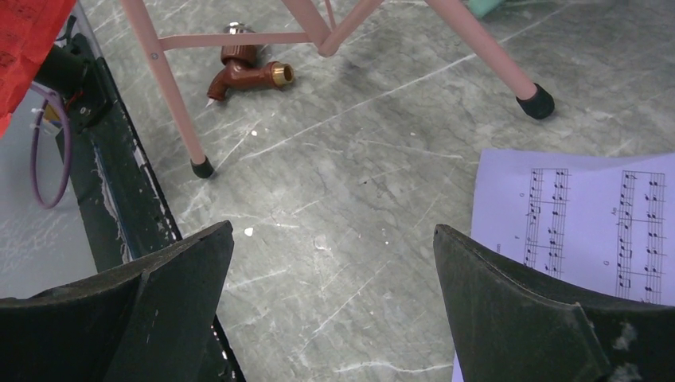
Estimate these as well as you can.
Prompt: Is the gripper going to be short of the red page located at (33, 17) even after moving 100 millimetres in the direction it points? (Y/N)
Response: Y

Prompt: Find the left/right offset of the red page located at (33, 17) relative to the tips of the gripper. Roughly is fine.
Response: Left: 231 millimetres

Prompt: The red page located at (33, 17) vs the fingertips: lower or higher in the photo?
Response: Higher

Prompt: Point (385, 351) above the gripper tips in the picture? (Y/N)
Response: N

